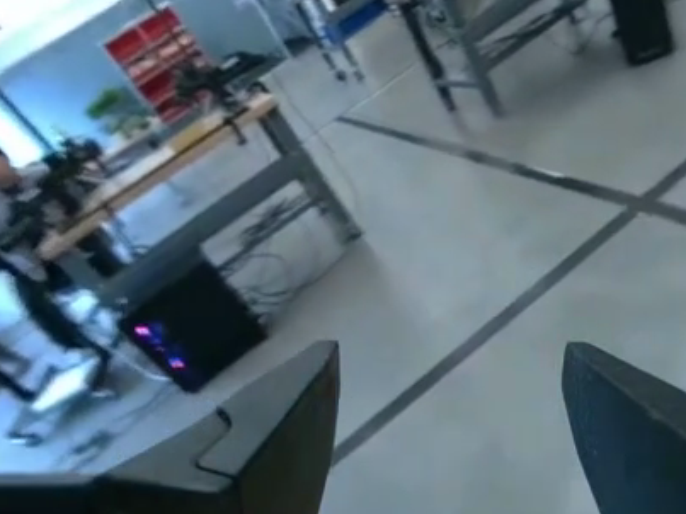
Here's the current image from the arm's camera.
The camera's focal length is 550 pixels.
The surface at (366, 257) and the surface at (548, 179) differ in depth, and the closer of them is the surface at (548, 179).
Judging by eye, the surface at (666, 182) is 1.9 meters from the camera.
The camera is separated from the surface at (584, 319) by 1.6 meters.
In terms of distance to the camera, between the surface at (222, 462) and the surface at (147, 4) the larger belongs to the surface at (147, 4).
The picture puts the surface at (460, 455) at a depth of 1.5 meters.
